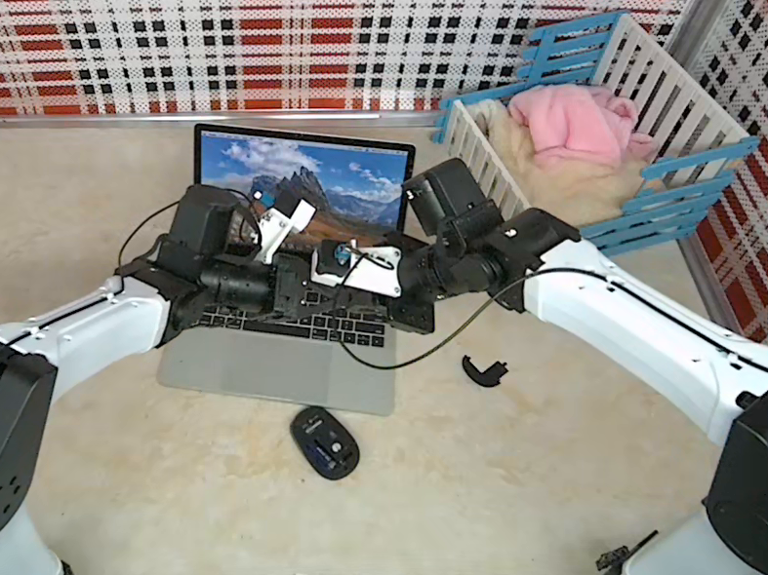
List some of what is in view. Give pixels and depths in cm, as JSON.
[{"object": "black wireless mouse", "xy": [327, 442], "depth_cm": 85.2}, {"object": "black mouse battery cover", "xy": [490, 376], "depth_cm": 93.7}, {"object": "pink cloth", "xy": [592, 124], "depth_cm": 102.6}, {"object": "white blue slatted crate", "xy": [594, 125], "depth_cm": 102.5}, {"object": "cream fluffy cloth", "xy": [586, 195], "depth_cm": 102.6}]
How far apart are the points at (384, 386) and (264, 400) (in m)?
0.16
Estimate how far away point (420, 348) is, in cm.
96.2
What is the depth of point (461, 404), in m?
0.92
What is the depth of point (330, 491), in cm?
84.6
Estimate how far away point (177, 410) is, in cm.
91.1
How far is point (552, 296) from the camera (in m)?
0.57
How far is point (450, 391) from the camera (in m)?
0.93
